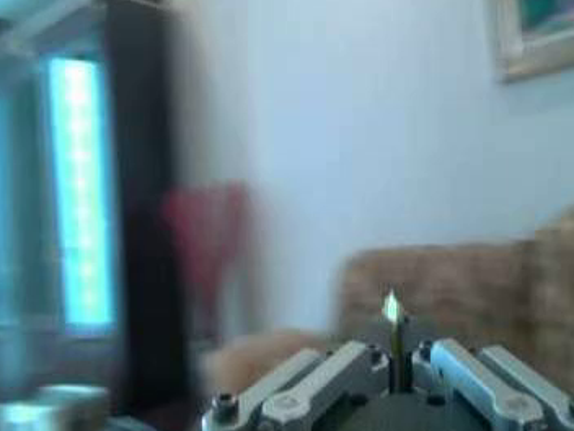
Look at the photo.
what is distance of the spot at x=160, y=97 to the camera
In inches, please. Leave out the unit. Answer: 117.2
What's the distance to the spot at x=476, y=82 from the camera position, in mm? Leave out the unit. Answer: 1941
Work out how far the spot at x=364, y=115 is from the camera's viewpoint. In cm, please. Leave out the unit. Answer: 227.2
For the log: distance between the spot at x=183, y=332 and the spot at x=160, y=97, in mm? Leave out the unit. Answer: 959
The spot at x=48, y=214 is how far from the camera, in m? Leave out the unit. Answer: 3.171
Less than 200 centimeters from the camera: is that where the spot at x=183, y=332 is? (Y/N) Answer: N
